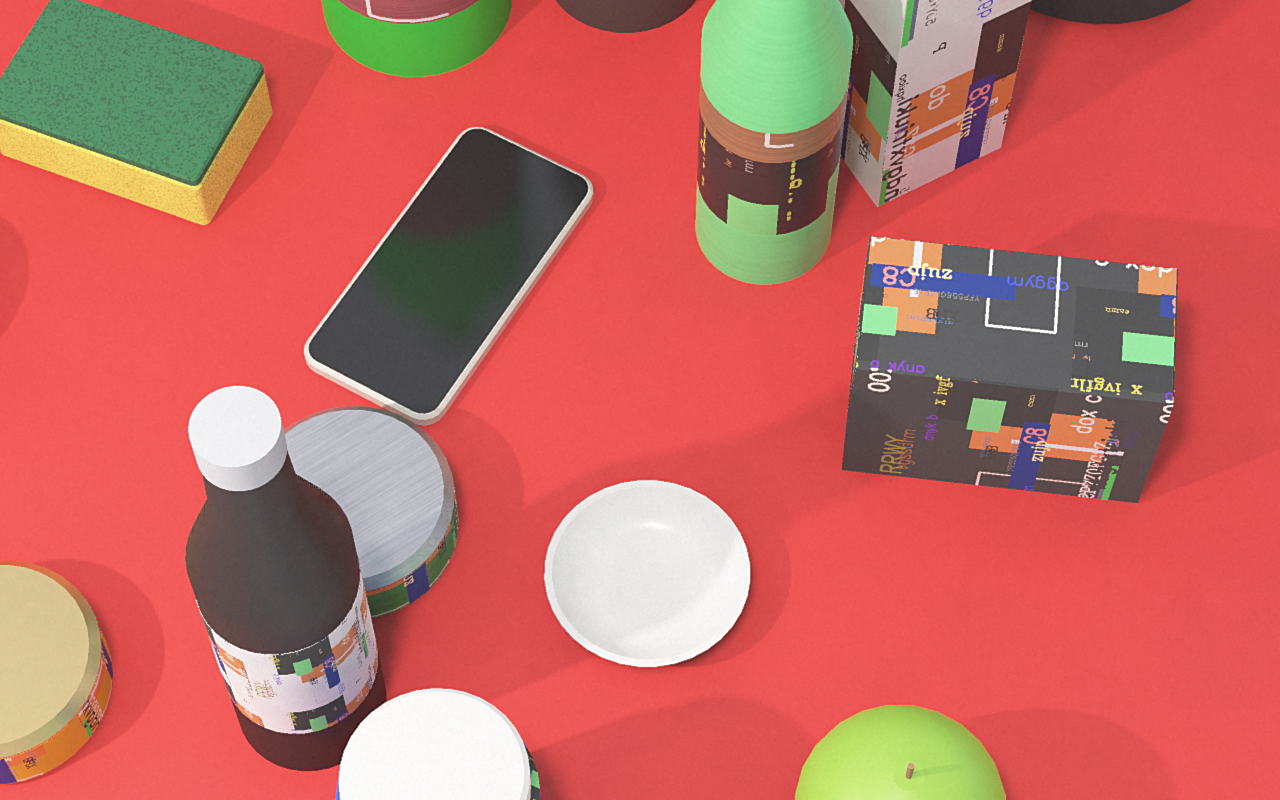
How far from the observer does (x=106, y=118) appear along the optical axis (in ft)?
3.80

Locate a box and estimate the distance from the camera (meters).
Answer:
[1011,369], 1.041 meters

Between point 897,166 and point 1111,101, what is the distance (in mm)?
118

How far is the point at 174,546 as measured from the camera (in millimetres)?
1101

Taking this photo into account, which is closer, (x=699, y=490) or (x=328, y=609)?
(x=328, y=609)

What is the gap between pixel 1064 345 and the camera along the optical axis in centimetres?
104.7

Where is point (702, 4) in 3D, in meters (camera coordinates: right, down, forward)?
(0.029, -0.183, 1.236)

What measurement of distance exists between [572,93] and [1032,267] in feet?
0.83

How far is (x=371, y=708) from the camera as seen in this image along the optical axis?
3.411 feet

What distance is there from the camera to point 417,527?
3.498 feet

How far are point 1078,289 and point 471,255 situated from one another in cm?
26.8

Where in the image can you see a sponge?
[132, 108]

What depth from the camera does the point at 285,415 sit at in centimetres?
113.1

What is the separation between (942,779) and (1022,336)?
184mm

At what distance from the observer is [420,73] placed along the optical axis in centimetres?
121.4

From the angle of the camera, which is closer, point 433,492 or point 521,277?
point 433,492

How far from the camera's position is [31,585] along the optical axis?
3.458ft

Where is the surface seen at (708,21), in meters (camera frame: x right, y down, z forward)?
(0.027, -0.149, 1.052)
